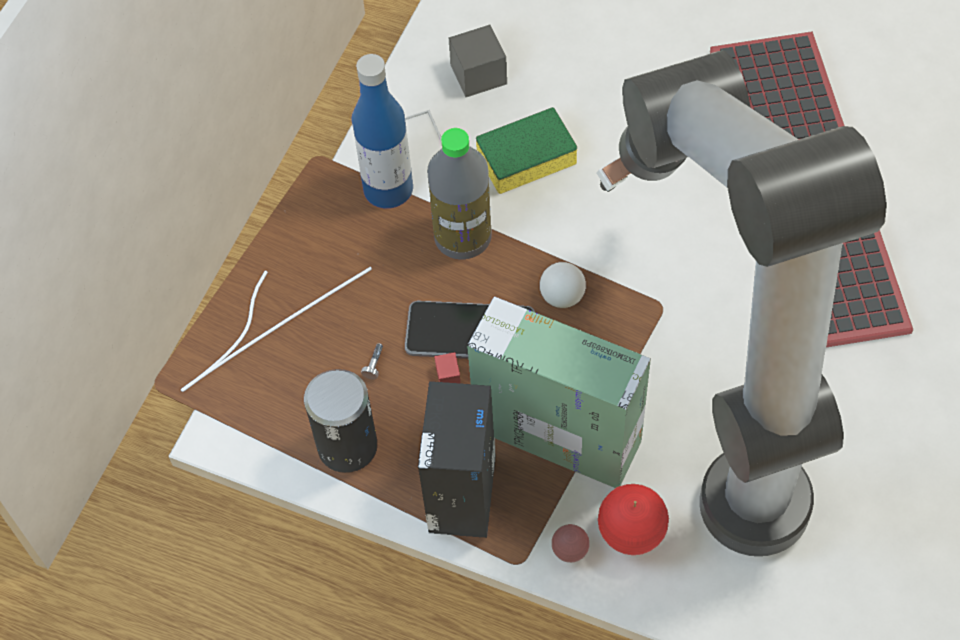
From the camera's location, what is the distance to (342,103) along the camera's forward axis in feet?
9.307

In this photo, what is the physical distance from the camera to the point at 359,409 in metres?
1.702

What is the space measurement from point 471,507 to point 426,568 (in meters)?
0.743

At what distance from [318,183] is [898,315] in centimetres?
69.2

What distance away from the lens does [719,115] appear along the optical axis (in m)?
1.454

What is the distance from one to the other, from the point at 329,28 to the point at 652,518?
136.6 cm

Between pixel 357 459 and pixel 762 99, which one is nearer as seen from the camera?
pixel 357 459

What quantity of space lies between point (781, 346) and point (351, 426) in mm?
482

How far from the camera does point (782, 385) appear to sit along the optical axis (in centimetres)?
148.6

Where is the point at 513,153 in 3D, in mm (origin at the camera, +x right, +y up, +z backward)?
(40, 196, -1963)

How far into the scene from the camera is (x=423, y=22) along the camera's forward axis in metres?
2.114

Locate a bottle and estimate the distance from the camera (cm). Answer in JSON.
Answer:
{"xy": [459, 197], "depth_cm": 182.1}

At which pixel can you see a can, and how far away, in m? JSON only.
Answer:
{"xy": [341, 420], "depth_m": 1.696}

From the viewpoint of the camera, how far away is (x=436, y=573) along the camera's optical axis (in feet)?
7.892

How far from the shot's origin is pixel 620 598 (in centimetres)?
172.1

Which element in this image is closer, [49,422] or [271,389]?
[271,389]

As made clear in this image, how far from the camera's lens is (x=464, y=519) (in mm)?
1719

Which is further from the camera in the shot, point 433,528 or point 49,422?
point 49,422

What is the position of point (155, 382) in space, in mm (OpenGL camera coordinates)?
(-363, -70, -1864)
